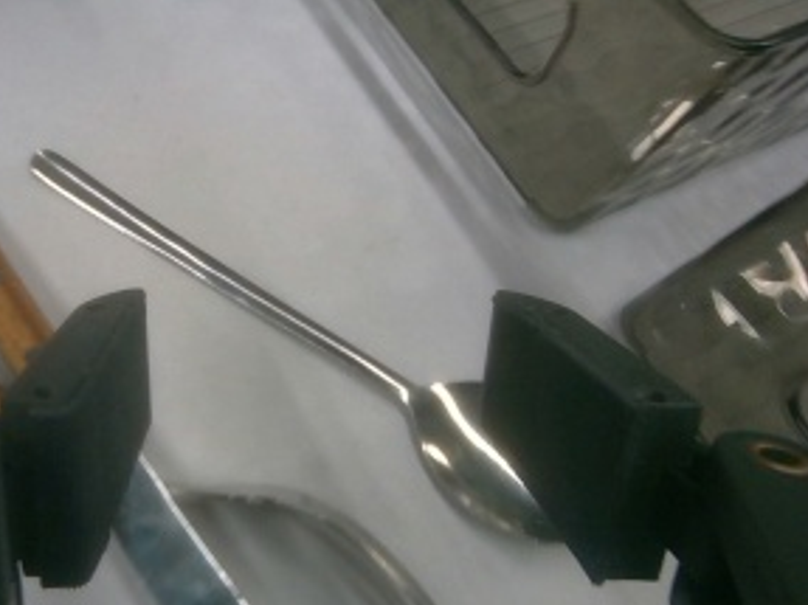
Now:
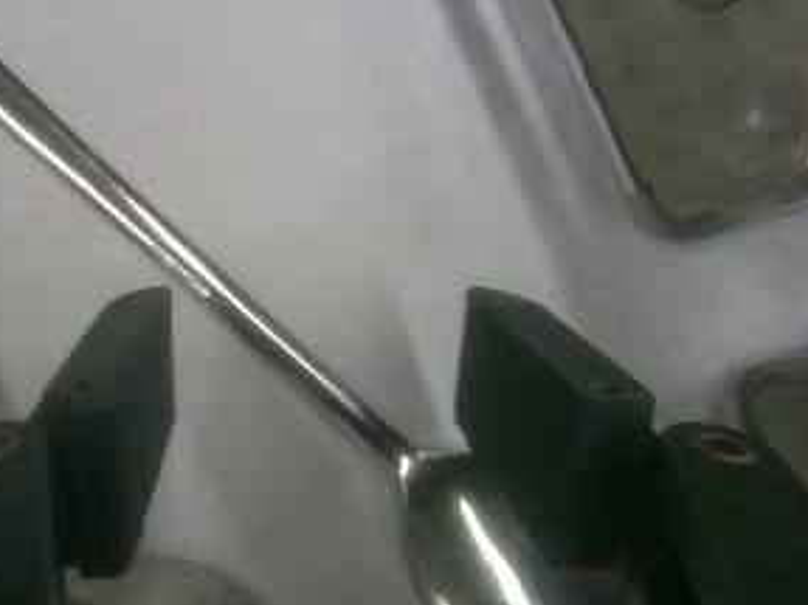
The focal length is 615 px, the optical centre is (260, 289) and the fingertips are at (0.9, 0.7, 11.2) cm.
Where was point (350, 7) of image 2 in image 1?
[315, 113]
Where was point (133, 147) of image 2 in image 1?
[184, 217]
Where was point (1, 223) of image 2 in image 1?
[100, 277]
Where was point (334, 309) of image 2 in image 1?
[342, 305]
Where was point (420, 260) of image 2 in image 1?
[394, 266]
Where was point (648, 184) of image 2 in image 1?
[533, 199]
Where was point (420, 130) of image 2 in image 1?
[376, 185]
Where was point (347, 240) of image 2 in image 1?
[341, 259]
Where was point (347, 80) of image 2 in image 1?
[322, 159]
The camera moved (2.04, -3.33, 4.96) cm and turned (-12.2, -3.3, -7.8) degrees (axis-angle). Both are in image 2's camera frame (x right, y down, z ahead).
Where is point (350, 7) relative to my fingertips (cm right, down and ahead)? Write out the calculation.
Match in image 1: (315, 113)
Lens distortion: small
With the camera's turn undone = (315, 113) rotated by (12.2, 3.3, 7.8) degrees = (393, -29)
Disparity in x = 393 - 350 = 43 px
Pixels from centre = 393 - 260 = 133 px
Depth = (focal length × move right - pixels from centre × move ahead) / disparity = (615 × 2.04 - 133 × 4.96) / 43 = (1254.6 - 659.68) / 43 = 594.92 / 43 = 13.8 cm
Right of the camera = (x - centre x) × depth / focal length = (350 - 260) × 13.8 / 615 = 2.0 cm
Down from the camera = (y - centre y) × depth / focal length = (7 - 289) × 13.8 / 615 = -6.3 cm
Offset = (right, down, depth) - fingertips = (2.0, -6.3, 13.8) - (0.9, 0.7, 11.2) = (1.1, -7.0, 2.6) cm
Between the fingers? no
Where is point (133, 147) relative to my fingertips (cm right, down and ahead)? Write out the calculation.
Match in image 1: (184, 217)
Lens distortion: small
With the camera's turn undone = (184, 217) rotated by (12.2, 3.3, 7.8) degrees = (237, 72)
Disparity in x = 237 - 133 = 104 px
Pixels from centre = 237 - 260 = -23 px
Depth = (focal length × move right - pixels from centre × move ahead) / disparity = (615 × 2.04 - (-23) × 4.96) / 104 = (1254.6 - (-114.08)) / 104 = 1368.68 / 104 = 13.2 cm
Right of the camera = (x - centre x) × depth / focal length = (133 - 260) × 13.2 / 615 = -2.7 cm
Down from the camera = (y - centre y) × depth / focal length = (147 - 289) × 13.2 / 615 = -3.0 cm
Offset = (right, down, depth) - fingertips = (-2.7, -3.0, 13.2) - (0.9, 0.7, 11.2) = (-3.6, -3.7, 2.0) cm
Between the fingers? no
